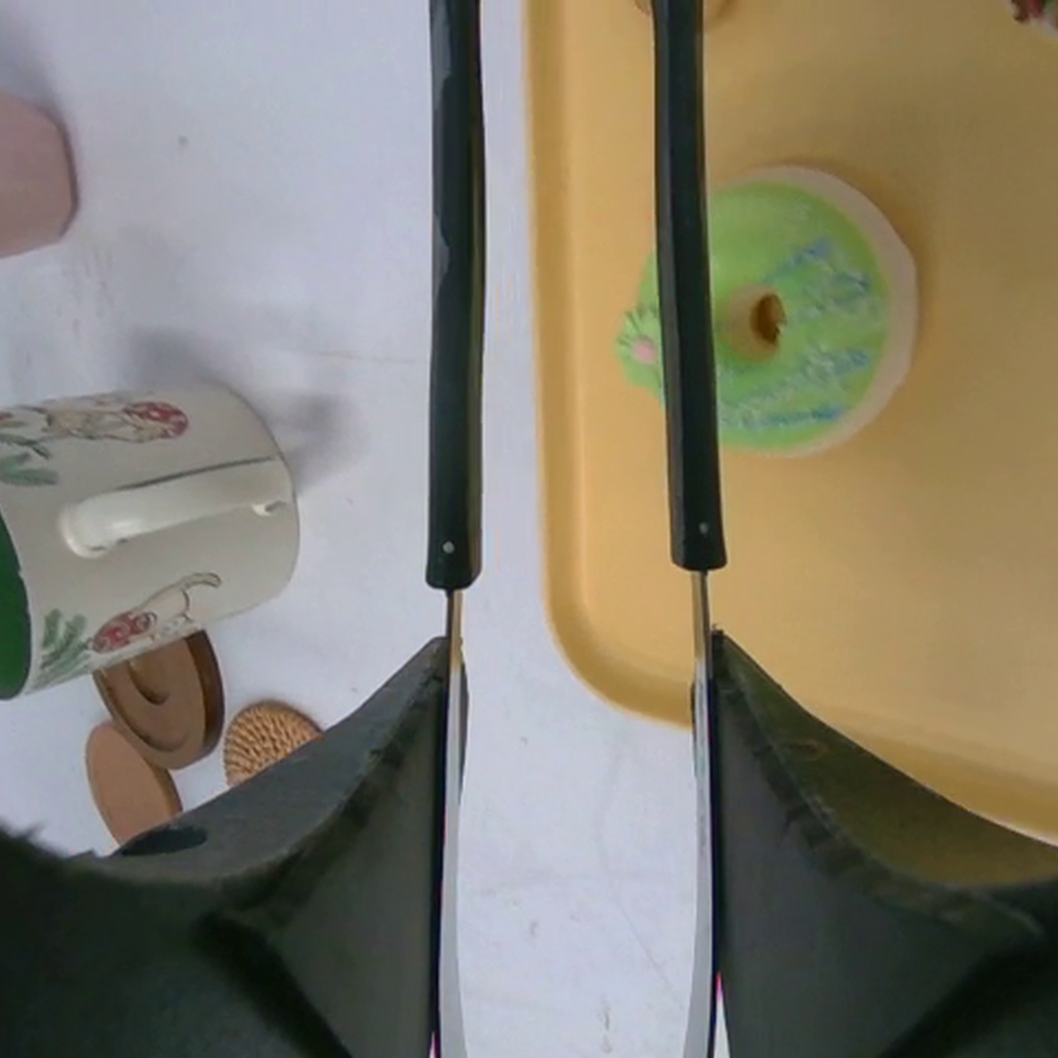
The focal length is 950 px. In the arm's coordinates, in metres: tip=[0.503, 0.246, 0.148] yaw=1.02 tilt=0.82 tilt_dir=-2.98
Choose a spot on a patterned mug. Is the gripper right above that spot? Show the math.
Patterned mug: at (91, 508)
Going straight down, the gripper lands at: (865, 491)
Gap right in the picture ≈ -0.217 m
Gap up in the picture ≈ -0.017 m
Picture right, in the arm's axes = (cos(yaw), sin(yaw)) = (cos(1.02), sin(1.02)) = (0.523, 0.852)
Picture up, in the arm's axes = (-sin(yaw), cos(yaw)) = (-0.852, 0.523)
Move = gap right × picture right + gap up × picture up = -0.217 × (0.523, 0.852) + (-0.017) × (-0.852, 0.523) = (-0.099, -0.194) m
Goal = tip + move = (0.503, 0.246) + (-0.099, -0.194) = (0.404, 0.052) m
Distance to move = √((-0.099)² + (-0.194)²) = 0.218 m
Lined up (within 0.02 m)? 0.218 ≥ 0.02, so no
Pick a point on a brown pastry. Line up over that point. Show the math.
Brown pastry: at (274, 728)
Going straight down, the gripper lands at: (865, 491)
Gap right in the picture ≈ -0.263 m
Gap up in the picture ≈ -0.149 m
Picture right, in the arm's axes = (cos(yaw), sin(yaw)) = (cos(1.02), sin(1.02)) = (0.523, 0.852)
Picture up, in the arm's axes = (-sin(yaw), cos(yaw)) = (-0.852, 0.523)
Move = gap right × picture right + gap up × picture up = -0.263 × (0.523, 0.852) + (-0.149) × (-0.852, 0.523) = (-0.011, -0.302) m
Goal = tip + move = (0.503, 0.246) + (-0.011, -0.302) = (0.492, -0.056) m
Distance to move = √((-0.011)² + (-0.302)²) = 0.302 m
Lined up already (within 0.02 m)? 0.302 ≥ 0.02, so no
